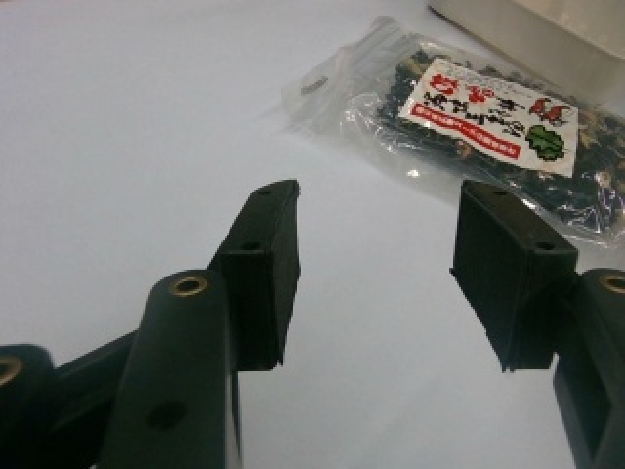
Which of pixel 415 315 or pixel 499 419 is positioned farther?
pixel 415 315

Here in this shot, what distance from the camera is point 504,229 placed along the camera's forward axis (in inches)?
3.29

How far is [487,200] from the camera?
9.5 centimetres

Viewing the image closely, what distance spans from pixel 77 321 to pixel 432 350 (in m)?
0.161

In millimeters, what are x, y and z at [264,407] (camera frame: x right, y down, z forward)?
(-19, 71, 177)

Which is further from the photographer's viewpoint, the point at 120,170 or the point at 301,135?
the point at 301,135

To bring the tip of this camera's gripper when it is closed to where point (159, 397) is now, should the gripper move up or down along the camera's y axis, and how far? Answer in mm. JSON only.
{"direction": "down", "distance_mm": 25}

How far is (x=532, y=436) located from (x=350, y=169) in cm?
17.9

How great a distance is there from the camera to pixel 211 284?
3.10 inches

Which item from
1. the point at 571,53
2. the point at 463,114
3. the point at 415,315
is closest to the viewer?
the point at 415,315

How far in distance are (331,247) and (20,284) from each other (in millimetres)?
144

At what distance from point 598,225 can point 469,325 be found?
0.115m

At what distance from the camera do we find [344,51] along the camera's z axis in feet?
1.164

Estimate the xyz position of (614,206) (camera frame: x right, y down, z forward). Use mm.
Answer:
(193, -18, 254)

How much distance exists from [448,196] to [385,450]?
0.159m

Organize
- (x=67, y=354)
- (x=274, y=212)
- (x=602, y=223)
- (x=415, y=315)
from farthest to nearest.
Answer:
(x=602, y=223)
(x=415, y=315)
(x=67, y=354)
(x=274, y=212)

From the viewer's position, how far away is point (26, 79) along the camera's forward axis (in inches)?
11.30

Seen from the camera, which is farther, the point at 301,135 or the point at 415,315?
the point at 301,135

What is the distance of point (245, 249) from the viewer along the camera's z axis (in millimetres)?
83

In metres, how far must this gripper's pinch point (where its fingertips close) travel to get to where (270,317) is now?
0.038

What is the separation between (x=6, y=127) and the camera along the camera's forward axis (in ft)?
0.846

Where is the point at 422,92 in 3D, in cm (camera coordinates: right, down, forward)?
(8.1, -10.4, 30.4)

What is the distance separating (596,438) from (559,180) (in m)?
0.236

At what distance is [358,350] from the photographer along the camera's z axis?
0.647 feet

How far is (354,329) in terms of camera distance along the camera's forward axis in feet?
0.668

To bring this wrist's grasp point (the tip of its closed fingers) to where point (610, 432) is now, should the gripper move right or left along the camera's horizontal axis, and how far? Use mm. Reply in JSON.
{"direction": "right", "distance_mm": 27}

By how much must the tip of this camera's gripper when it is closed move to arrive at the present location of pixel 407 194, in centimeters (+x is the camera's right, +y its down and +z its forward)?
(4.6, -2.1, 16.0)
